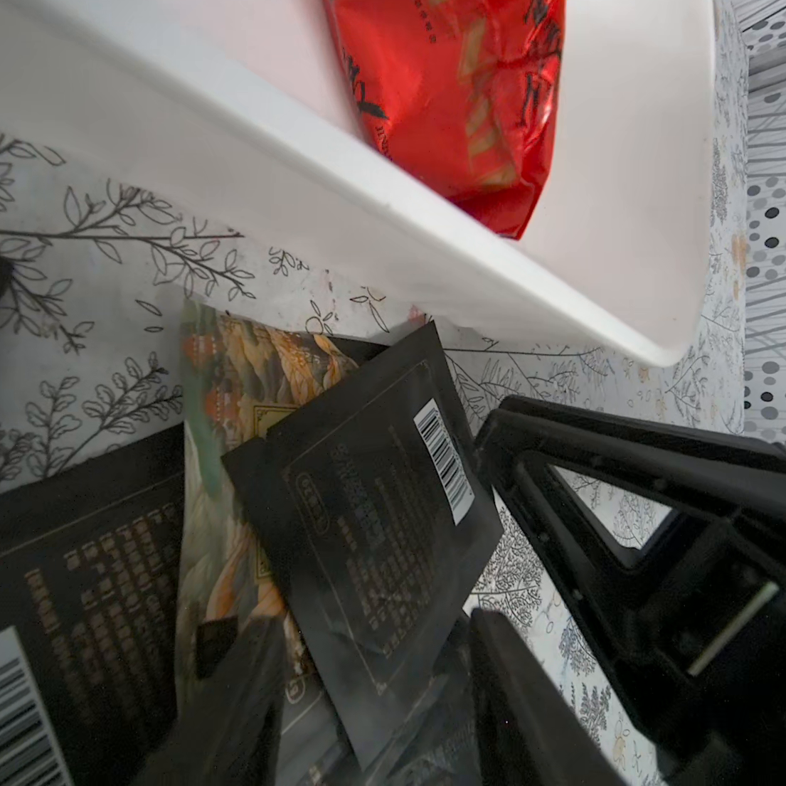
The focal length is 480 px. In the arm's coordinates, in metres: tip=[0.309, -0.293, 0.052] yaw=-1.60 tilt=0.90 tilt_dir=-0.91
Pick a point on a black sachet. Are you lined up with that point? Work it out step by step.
Black sachet: pixel (374, 522)
Spot straight below the gripper: (304, 599)
Error right in the picture ≈ 0.023 m
Error up in the picture ≈ 0.013 m
Picture right, in the arm's axes = (cos(yaw), sin(yaw)) = (cos(-1.60), sin(-1.60)) = (-0.029, -1.000)
Picture up, in the arm's axes = (-sin(yaw), cos(yaw)) = (1.000, -0.029)
Move = error right * picture right + error up * picture up = 0.023 * (-0.029, -1.000) + 0.013 * (1.000, -0.029) = (0.012, -0.023) m
New position = tip + move = (0.309, -0.293) + (0.012, -0.023) = (0.321, -0.316) m
Length of the move = sqrt(0.012^2 + (-0.023)^2) = 0.026 m
Lined up (within 0.02 m)? 0.026 >= 0.02, so no
